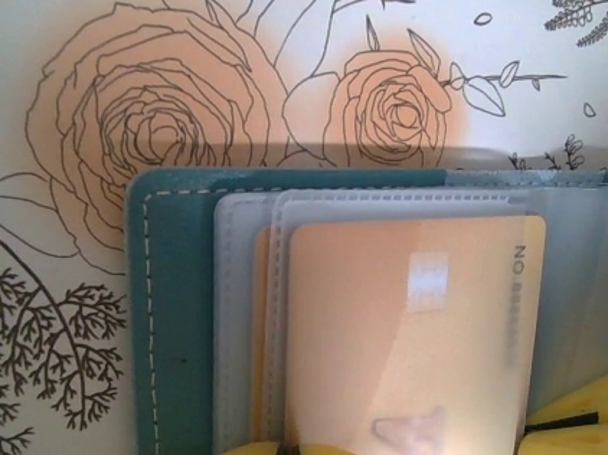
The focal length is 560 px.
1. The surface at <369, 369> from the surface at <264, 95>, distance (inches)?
Approx. 1.9 inches
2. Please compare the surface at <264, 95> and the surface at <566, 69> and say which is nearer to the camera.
The surface at <264, 95>
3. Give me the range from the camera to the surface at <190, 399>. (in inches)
Approx. 3.5 inches
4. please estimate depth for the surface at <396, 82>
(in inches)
Approx. 4.1 inches
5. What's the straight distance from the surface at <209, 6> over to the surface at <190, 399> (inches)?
Approx. 2.4 inches
